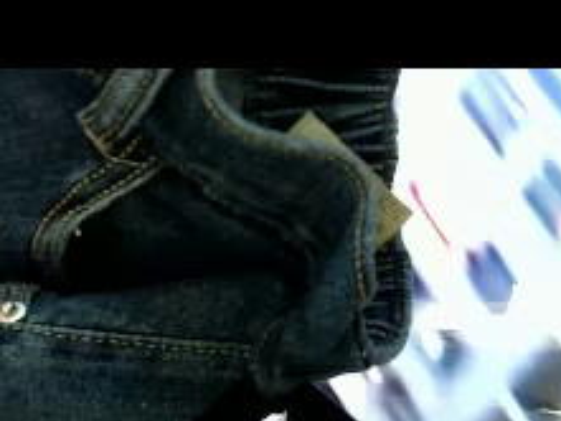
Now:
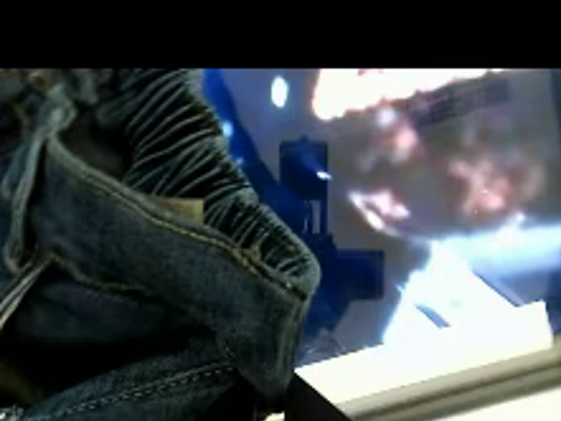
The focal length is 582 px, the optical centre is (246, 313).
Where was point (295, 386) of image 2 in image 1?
on the gripper
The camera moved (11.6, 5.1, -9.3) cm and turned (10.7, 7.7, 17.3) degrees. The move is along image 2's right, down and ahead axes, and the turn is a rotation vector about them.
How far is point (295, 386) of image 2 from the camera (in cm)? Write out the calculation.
Match in image 1: it moves with the camera, so can't triangulate
Depth ≈ 15.0 cm
